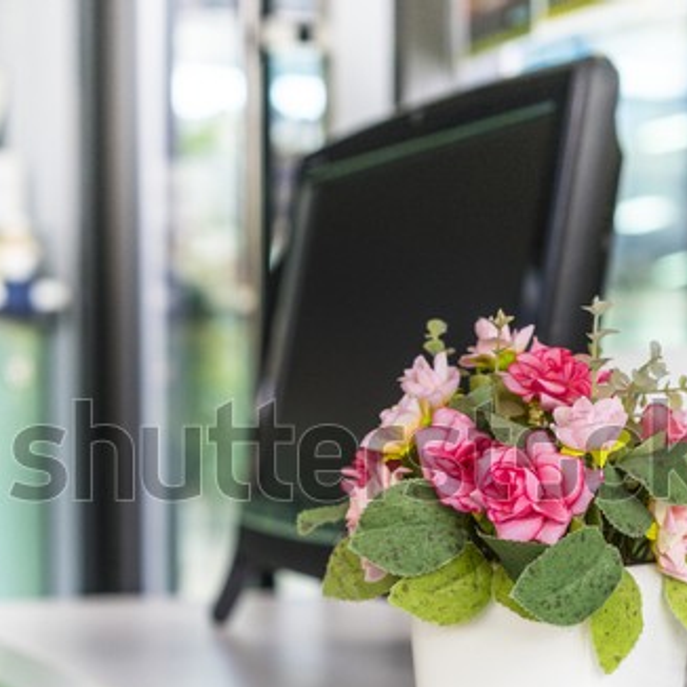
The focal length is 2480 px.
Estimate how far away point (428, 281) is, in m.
1.460
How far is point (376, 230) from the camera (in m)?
1.564
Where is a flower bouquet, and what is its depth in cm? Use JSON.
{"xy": [548, 551], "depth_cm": 104.7}
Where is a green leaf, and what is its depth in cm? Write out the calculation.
Position in the image: (409, 530)
Opposite edges: (352, 534), (466, 530)
Span in the image = √((466 − 352)² + (534 − 530)²) = 114 px
True span ≈ 5.0 cm
Distance from the camera = focal length × true span / span in the image = 2480 × 5.0 / 114 = 108.8 cm
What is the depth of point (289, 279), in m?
1.733
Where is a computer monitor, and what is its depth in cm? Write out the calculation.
Position in the image: (422, 264)
Opposite edges: (216, 614), (595, 57)
Span in the image = √((595 − 216)² + (614 − 57)²) = 674 px
True span ≈ 40.7 cm
Distance from the camera = focal length × true span / span in the image = 2480 × 40.7 / 674 = 149.8 cm
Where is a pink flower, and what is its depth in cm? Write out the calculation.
Position in the image: (532, 489)
Opposite edges: (477, 479), (591, 500)
Span in the image = √((591 − 477)² + (500 − 479)²) = 116 px
True span ≈ 4.9 cm
Distance from the camera = focal length × true span / span in the image = 2480 × 4.9 / 116 = 104.8 cm
